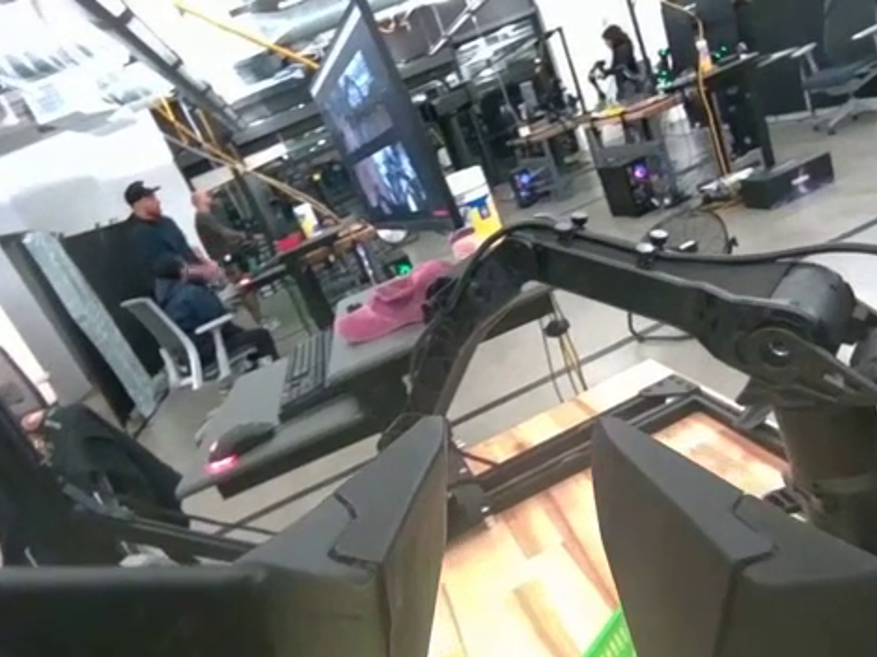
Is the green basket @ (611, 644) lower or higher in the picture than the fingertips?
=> Lower.
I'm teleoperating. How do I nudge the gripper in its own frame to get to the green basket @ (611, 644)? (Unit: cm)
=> right by 10.3, down by 33.9 and forward by 26.5
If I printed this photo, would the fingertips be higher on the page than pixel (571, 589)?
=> Yes.
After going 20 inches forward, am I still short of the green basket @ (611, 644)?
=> No.
